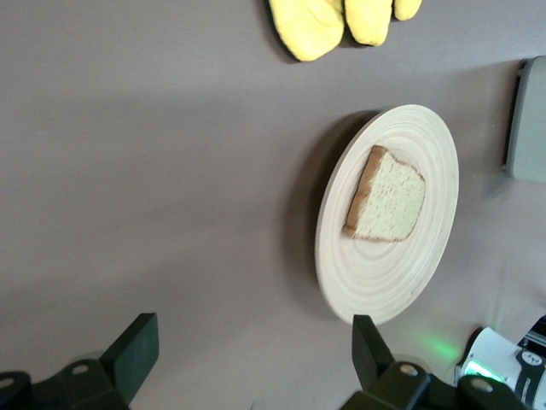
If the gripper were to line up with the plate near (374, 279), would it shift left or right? My answer: right.
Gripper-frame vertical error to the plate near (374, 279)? Shift 0.067 meters down.
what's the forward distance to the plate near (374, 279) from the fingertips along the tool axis The plate near (374, 279): 0.306 meters.
